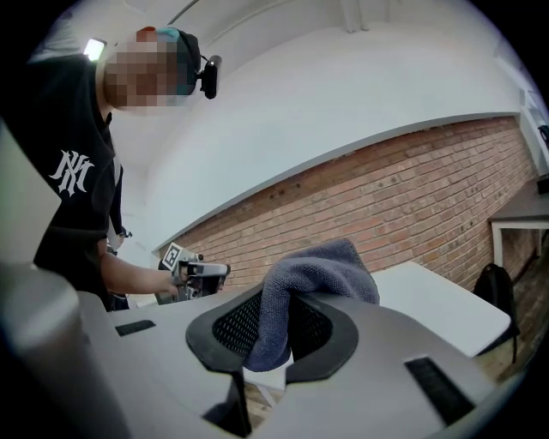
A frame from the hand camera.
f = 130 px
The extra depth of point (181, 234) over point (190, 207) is 196 millimeters.
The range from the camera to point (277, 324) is 77 millimeters.
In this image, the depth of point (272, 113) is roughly 746 millimeters.
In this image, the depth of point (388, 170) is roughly 565 millimeters.
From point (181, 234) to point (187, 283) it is 1261 millimeters.
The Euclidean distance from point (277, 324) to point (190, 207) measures 1250 millimeters.
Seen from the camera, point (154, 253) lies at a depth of 1662 millimeters.
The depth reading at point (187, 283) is 275 millimeters.
